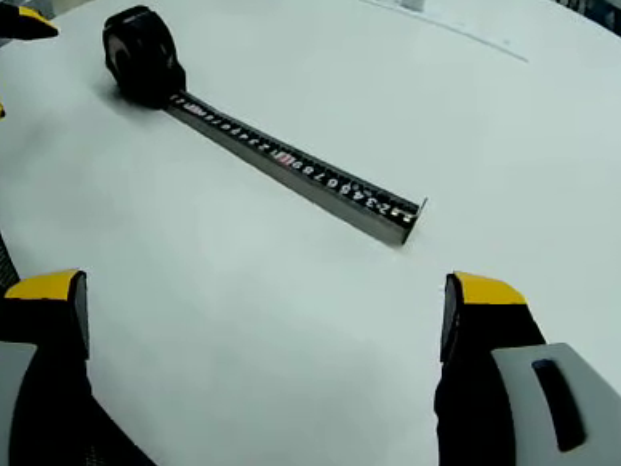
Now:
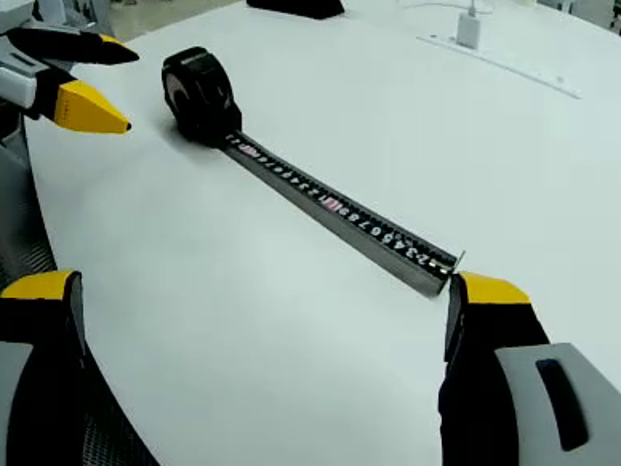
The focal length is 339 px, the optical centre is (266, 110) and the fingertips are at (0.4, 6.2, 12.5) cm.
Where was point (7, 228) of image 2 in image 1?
out of view
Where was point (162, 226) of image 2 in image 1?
[108, 192]
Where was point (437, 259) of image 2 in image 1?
[399, 208]
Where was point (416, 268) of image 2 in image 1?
[378, 217]
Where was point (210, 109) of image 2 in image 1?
[153, 69]
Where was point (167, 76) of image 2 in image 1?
[108, 36]
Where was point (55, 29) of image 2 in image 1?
out of view
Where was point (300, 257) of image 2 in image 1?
[255, 213]
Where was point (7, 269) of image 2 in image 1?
out of view
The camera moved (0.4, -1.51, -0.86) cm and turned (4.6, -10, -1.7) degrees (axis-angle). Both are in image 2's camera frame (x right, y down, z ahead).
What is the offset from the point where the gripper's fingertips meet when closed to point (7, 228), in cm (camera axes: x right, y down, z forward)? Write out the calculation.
Match in image 1: out of view, so can't triangulate
Depth by eye ≈ 22.9 cm
Right of the camera ≈ -23.7 cm
Down from the camera ≈ 10.8 cm
Offset = (right, down, depth) - fingertips = (-23.7, 10.8, 22.9) - (0.4, 6.2, 12.5) = (-24.1, 4.6, 10.4) cm
Is that point where the fingertips would close? no
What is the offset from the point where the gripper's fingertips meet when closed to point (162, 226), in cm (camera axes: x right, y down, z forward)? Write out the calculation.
Match in image 1: (108, 192)
Lens distortion: too large to triangulate
Depth by eye ≈ 24.9 cm
Right of the camera ≈ -8.2 cm
Down from the camera ≈ 9.2 cm
Offset = (right, down, depth) - fingertips = (-8.2, 9.2, 24.9) - (0.4, 6.2, 12.5) = (-8.6, 3.0, 12.4) cm
Is that point where the fingertips would close? no
